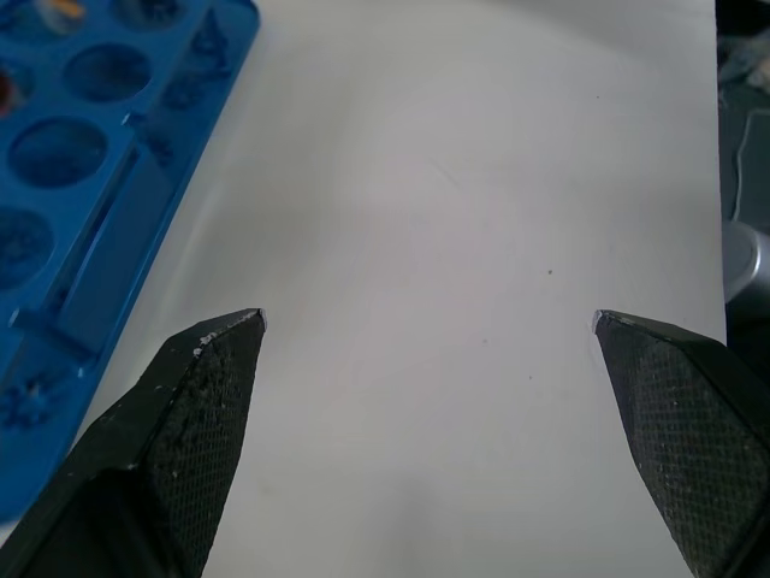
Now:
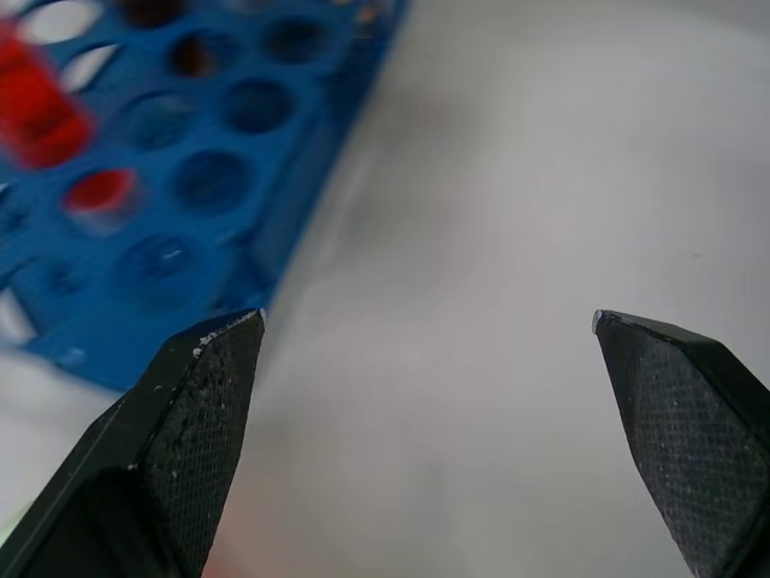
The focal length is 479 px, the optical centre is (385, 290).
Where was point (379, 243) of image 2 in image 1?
[230, 288]
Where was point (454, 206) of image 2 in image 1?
[310, 240]
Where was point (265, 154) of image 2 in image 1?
[68, 208]
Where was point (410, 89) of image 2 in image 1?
[260, 115]
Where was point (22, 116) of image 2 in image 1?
out of view
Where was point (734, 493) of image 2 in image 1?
on the gripper
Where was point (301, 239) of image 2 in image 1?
[140, 291]
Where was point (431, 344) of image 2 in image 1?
[290, 396]
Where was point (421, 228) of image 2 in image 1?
[276, 267]
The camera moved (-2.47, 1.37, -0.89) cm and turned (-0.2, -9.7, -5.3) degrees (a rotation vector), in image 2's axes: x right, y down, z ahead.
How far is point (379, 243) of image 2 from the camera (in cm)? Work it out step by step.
Match in image 1: (230, 288)
Lens distortion: small
Without the rotation = (230, 288) rotated by (0.2, 9.7, 5.3) degrees = (316, 276)
Shift in x = 316 - 379 = -63 px
Pixels from centre = 316 - 385 = -69 px
Depth = (focal length * move right - pixels from centre * move ahead) / shift = (479 * (-2.47) - (-69) * (-0.89)) / (-63) = (-1183.13 - 61.41) / (-63) = -1244.54 / (-63) = 19.8 cm
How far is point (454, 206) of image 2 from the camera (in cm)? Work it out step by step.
Match in image 1: (310, 240)
Lens distortion: small
Without the rotation = (310, 240) rotated by (0.2, 9.7, 5.3) degrees = (397, 236)
Shift in x = 397 - 454 = -57 px
Pixels from centre = 397 - 385 = 12 px
Depth = (focal length * move right - pixels from centre * move ahead) / shift = (479 * (-2.47) - 12 * (-0.89)) / (-57) = (-1183.13 - (-10.68)) / (-57) = -1172.45 / (-57) = 20.6 cm
